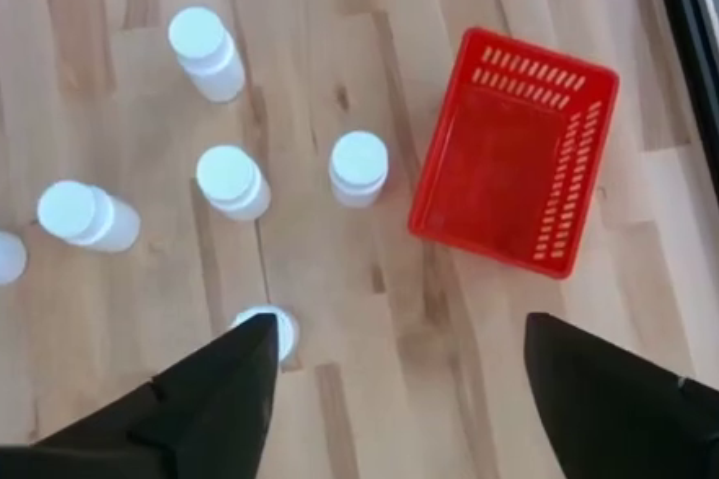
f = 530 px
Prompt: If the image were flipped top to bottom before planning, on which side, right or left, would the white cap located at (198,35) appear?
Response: Left

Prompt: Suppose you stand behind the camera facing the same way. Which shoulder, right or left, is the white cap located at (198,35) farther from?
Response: Right

